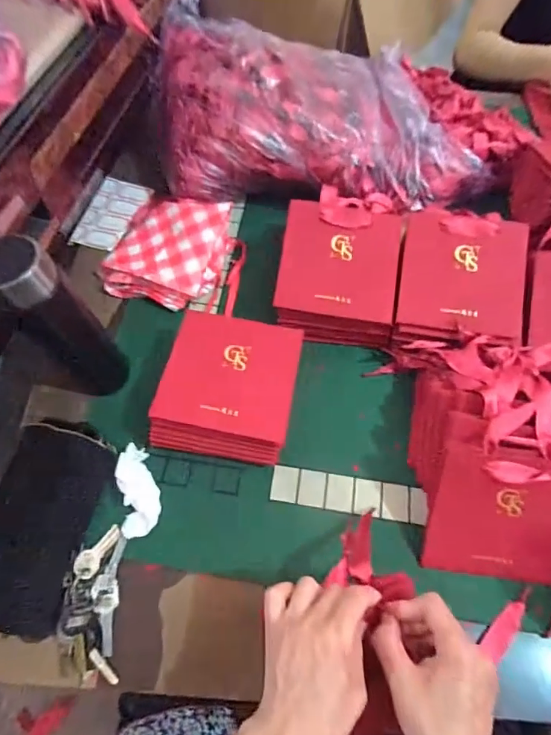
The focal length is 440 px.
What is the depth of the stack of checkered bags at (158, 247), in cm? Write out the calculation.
Edge pixels: (101, 265), (224, 264)
True span: about 17.0 cm
Span in the image = sqrt((224 - 101)^2 + (265 - 264)^2) = 123 px
Distance = focal length * true span / span in the image = 440 * 17.0 / 123 = 60.8 cm
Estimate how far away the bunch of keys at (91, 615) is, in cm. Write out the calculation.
Edge pixels: (117, 525), (109, 684)
True span: about 15.4 cm
Span in the image = sqrt((117 - 109)^2 + (684 - 525)^2) = 159 px
Distance = focal length * true span / span in the image = 440 * 15.4 / 159 = 42.6 cm
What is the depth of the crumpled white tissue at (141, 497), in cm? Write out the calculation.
Edge pixels: (132, 443), (143, 537)
True span: about 10.2 cm
Span in the image = sqrt((143 - 132)^2 + (537 - 443)^2) = 95 px
Distance = focal length * true span / span in the image = 440 * 10.2 / 95 = 47.2 cm
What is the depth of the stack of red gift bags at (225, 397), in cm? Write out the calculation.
Edge pixels: (236, 317), (212, 455)
True span: about 16.1 cm
Span in the image = sqrt((236 - 212)^2 + (455 - 317)^2) = 140 px
Distance = focal length * true span / span in the image = 440 * 16.1 / 140 = 50.6 cm
